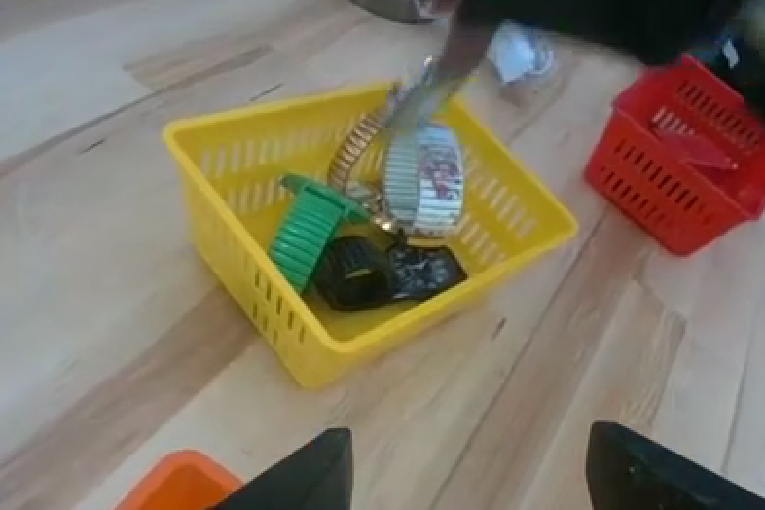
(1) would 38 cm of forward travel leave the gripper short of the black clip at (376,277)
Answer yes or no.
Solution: No
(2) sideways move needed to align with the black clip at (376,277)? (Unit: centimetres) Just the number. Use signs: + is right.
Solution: -3.0
